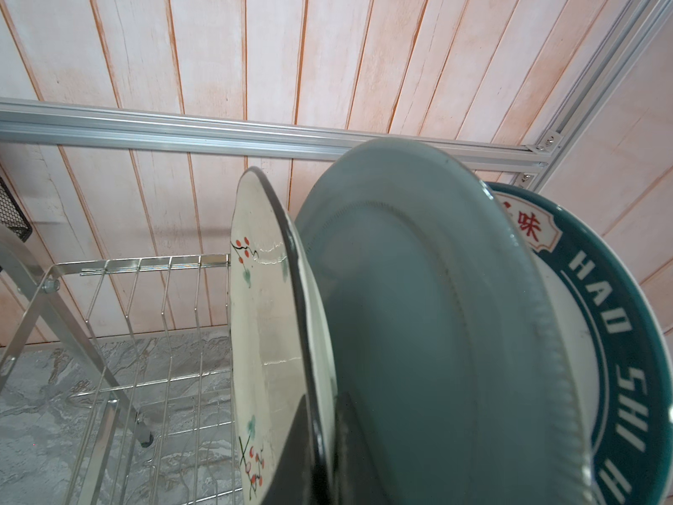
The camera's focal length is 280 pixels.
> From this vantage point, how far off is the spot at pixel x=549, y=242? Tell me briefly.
About 146 mm from the camera.
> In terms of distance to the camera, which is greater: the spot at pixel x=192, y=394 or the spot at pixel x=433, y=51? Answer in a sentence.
It would be the spot at pixel x=192, y=394.
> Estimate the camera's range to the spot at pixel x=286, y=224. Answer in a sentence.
The depth is 87 mm.
